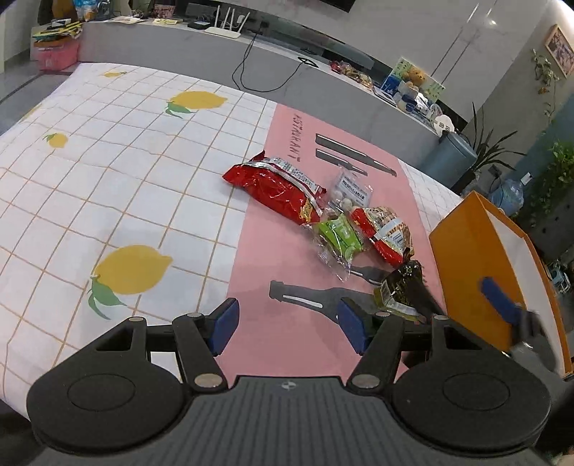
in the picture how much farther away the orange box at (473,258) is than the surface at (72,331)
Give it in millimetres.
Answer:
The additional distance from the camera to the orange box at (473,258), beyond the surface at (72,331), is 149 millimetres.
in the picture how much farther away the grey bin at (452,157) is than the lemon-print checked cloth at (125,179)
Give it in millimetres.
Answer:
The additional distance from the camera to the grey bin at (452,157), beyond the lemon-print checked cloth at (125,179), is 1064 millimetres.
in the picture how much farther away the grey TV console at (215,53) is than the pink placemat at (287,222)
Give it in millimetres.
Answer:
The additional distance from the camera to the grey TV console at (215,53), beyond the pink placemat at (287,222), is 841 millimetres.
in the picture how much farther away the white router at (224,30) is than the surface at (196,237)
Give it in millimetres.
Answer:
The additional distance from the camera to the white router at (224,30), beyond the surface at (196,237), is 876 millimetres.
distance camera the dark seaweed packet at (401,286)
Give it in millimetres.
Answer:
From the lens, the dark seaweed packet at (401,286) is about 257 millimetres away.
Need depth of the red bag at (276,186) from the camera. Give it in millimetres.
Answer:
The red bag at (276,186) appears at a camera distance of 284 millimetres.
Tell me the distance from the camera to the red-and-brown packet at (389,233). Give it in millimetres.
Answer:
From the viewpoint of this photo, the red-and-brown packet at (389,233) is 282 millimetres away.
